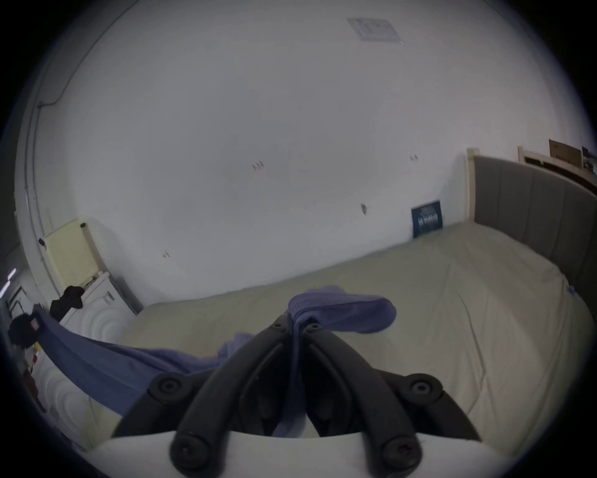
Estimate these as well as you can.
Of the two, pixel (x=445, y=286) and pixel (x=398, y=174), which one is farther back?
Pixel (x=398, y=174)

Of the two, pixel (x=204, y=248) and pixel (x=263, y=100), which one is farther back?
Pixel (x=204, y=248)

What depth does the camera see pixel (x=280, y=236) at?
70.8cm

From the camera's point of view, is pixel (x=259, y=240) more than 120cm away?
Nope

